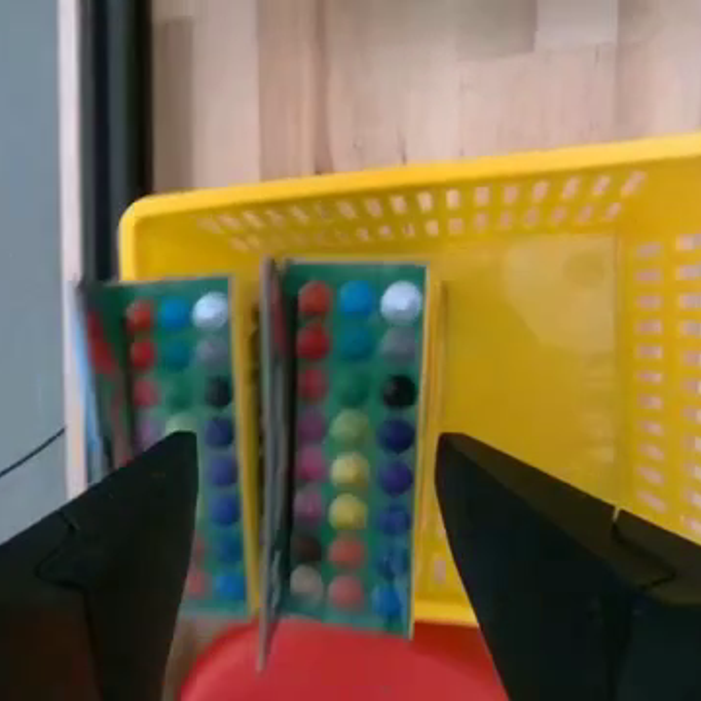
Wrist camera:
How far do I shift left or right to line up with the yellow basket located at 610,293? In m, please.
Estimate: 0.096 metres right.

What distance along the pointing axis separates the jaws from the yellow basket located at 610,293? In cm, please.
Around 9.1 centimetres to go.

